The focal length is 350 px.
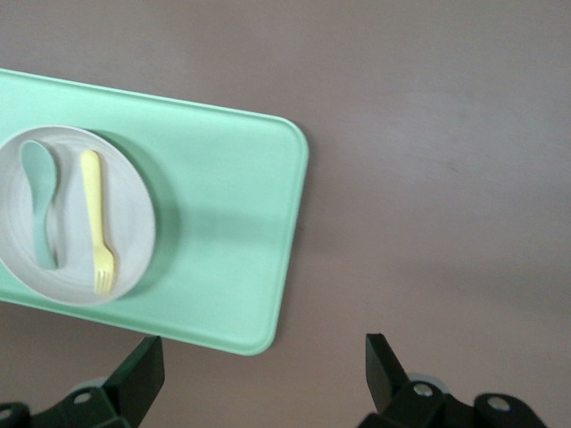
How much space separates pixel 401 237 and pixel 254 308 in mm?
176

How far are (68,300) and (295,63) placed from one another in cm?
36.7

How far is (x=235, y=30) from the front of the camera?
1.091 ft

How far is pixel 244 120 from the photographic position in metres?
0.346

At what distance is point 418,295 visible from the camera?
1.205 feet

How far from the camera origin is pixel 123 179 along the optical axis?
1.211 feet

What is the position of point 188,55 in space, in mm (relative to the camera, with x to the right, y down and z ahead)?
(-99, -159, 342)

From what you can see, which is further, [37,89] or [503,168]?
[37,89]

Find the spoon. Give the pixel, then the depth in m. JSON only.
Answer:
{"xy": [38, 205], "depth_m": 0.367}

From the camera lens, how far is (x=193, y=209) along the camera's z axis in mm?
371

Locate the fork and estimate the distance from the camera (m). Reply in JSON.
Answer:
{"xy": [95, 218], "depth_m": 0.376}

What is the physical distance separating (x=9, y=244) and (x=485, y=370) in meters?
0.551

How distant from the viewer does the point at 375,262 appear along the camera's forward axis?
36.5 cm

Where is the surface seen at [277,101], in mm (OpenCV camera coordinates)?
(-10, -113, 341)

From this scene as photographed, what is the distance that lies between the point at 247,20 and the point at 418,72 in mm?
171

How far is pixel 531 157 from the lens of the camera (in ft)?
1.074

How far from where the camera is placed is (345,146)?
0.344 m

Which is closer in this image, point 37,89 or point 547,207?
point 547,207

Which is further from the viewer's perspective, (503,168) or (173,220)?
(173,220)

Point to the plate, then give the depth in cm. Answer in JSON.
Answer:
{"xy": [134, 227], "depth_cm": 38.0}
